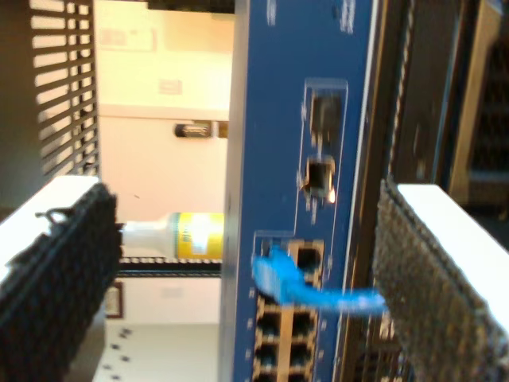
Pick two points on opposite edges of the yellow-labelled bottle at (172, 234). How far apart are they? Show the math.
Physical size ≈ 6.1 cm
Opposite edges: (172, 257), (173, 213)
Size in the image = √((173 - 172)² + (257 - 213)²) = 44 px
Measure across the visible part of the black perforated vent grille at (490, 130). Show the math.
Physical size ≈ 3.9 cm
Opposite edges: (490, 57), (490, 171)
Size in the image = 171 - 57 = 114 px
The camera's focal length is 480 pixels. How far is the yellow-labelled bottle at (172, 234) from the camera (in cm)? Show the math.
Distance from the camera = focal length · physical size / size in the image = 480 · 6.1 / 44 = 66.5 cm
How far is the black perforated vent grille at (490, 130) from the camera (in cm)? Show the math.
Distance from the camera = focal length · physical size / size in the image = 480 · 3.9 / 114 = 16.4 cm
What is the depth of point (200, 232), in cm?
66.7
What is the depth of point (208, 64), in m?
2.444
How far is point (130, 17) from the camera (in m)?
2.320
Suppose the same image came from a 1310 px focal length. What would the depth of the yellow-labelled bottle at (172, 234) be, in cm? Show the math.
Distance from the camera = focal length · physical size / size in the image = 1310 · 6.1 / 44 = 181.6 cm
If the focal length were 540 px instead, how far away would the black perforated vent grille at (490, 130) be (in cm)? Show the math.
Distance from the camera = focal length · physical size / size in the image = 540 · 3.9 / 114 = 18.5 cm
